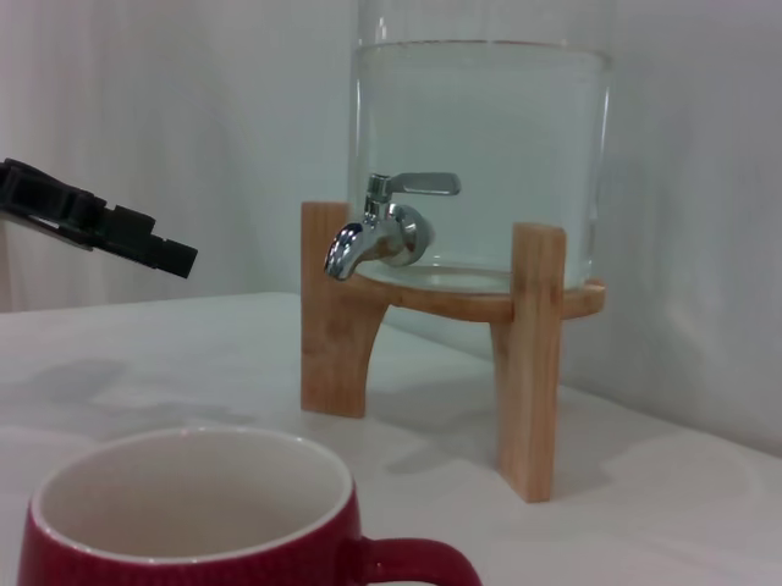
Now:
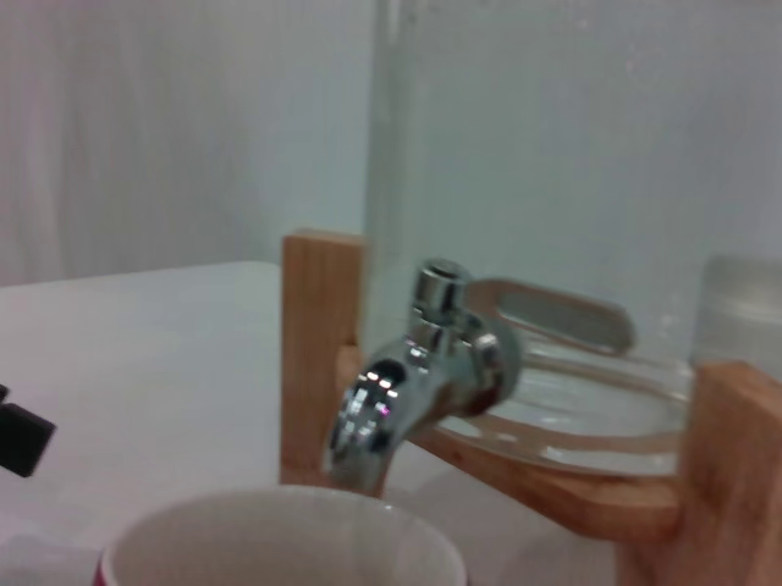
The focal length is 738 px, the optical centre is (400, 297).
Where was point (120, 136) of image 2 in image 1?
[176, 199]
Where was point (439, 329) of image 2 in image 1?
[380, 204]
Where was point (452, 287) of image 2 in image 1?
[385, 186]
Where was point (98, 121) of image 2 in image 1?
[160, 189]
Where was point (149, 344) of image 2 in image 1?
[204, 335]
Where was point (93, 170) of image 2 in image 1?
[154, 228]
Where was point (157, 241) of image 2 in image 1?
[203, 280]
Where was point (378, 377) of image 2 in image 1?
[346, 232]
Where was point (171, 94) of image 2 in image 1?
[217, 164]
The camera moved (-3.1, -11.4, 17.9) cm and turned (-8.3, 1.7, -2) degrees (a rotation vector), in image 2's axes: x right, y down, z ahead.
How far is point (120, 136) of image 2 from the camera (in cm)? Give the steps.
Match in image 1: (176, 199)
Lens distortion: small
With the camera's turn undone = (176, 199) rotated by (8.3, -1.7, 2) degrees = (150, 77)
Disparity in y = 77 − 136 = -59 px
Pixels from centre = 77 − 297 = -220 px
Depth = (focal length × move down − pixels from centre × move ahead) / disparity = (738 × (-11.4) − (-220) × 17.9) / (-59) = (-8413.2 − (-3938)) / (-59) = -4475.2 / (-59) = 75.9 cm
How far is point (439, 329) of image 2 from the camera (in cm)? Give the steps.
Match in image 1: (380, 204)
Lens distortion: small
With the camera's turn undone = (380, 204) rotated by (8.3, -1.7, 2) degrees = (362, 91)
Disparity in y = 91 − 329 = -238 px
Pixels from centre = 91 − 297 = -206 px
Depth = (focal length × move down − pixels from centre × move ahead) / disparity = (738 × (-11.4) − (-206) × 17.9) / (-238) = (-8413.2 − (-3687.4)) / (-238) = -4725.8 / (-238) = 19.9 cm
